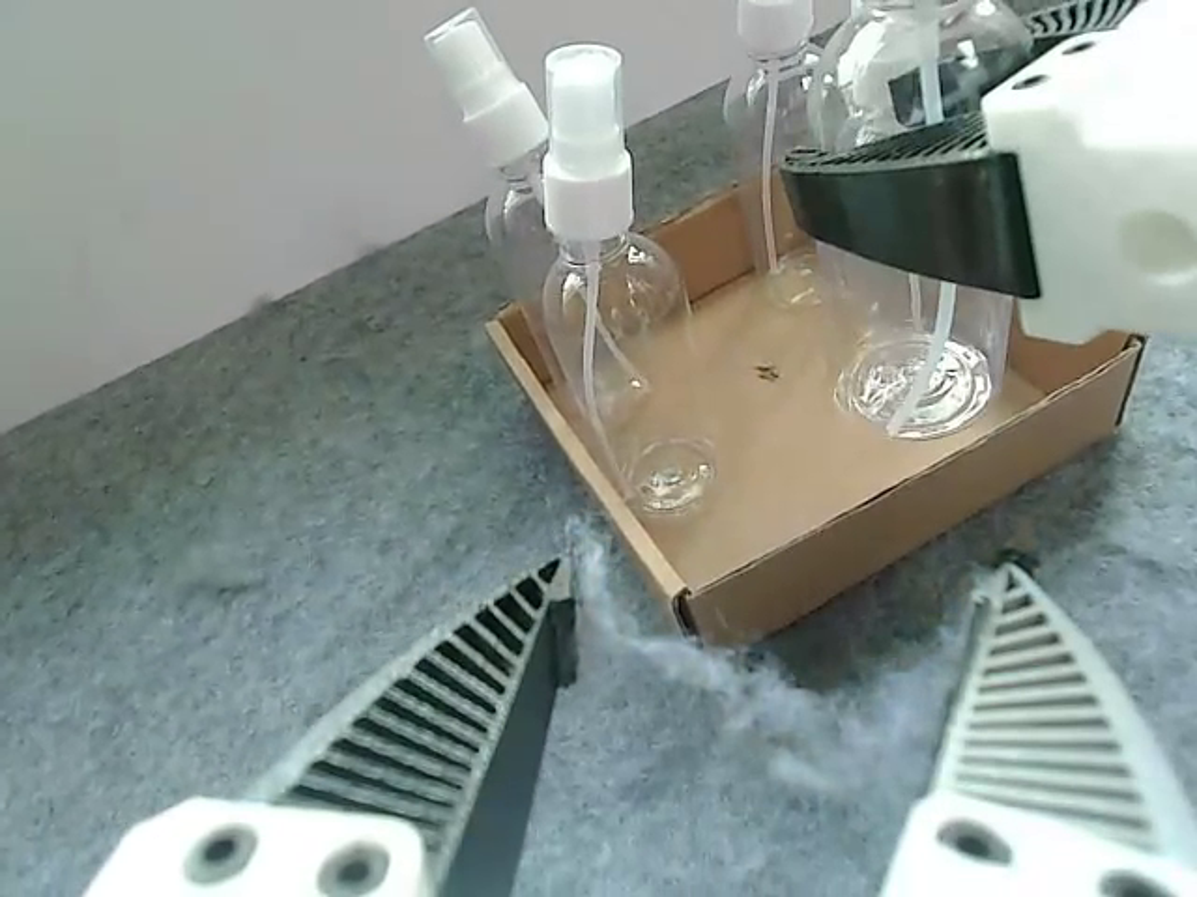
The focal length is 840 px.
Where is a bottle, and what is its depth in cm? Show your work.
Location: (612, 284)
Edges: (544, 301), (674, 265)
Apparent span = √((674 - 544)² + (301 - 265)²) = 135 px
Real span ≈ 3.7 cm
Depth = focal length × real span / apparent span = 840 × 3.7 / 135 = 23.0 cm
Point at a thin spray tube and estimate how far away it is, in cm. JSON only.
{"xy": [928, 73], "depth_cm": 15.9}
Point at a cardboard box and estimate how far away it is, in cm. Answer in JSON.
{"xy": [820, 499], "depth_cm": 27.0}
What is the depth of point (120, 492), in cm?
38.0
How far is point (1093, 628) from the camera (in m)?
0.221
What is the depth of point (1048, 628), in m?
0.098
